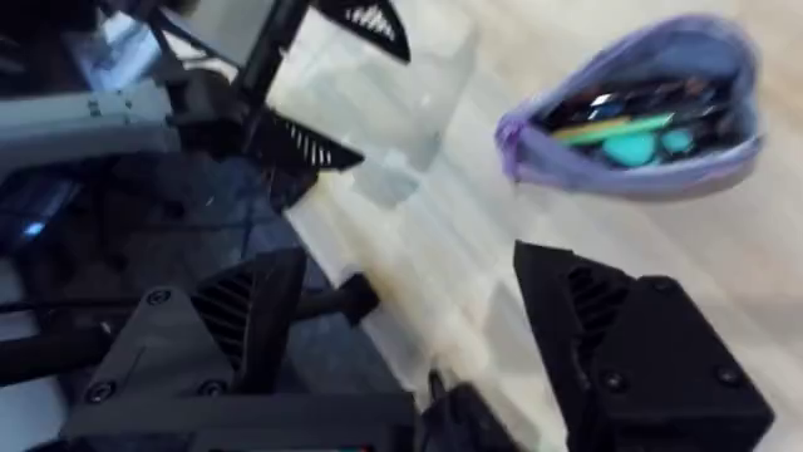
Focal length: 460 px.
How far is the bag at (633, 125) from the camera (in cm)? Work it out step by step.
Real span ≈ 12.5 cm
Edges: (611, 47), (653, 192)
Span in the image = √((653 − 611)² + (192 − 47)²) = 151 px
Distance from the camera = focal length × real span ÷ span in the image = 460 × 12.5 ÷ 151 = 38.1 cm
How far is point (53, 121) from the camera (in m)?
0.318
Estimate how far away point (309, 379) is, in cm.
165.6
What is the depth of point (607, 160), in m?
0.419
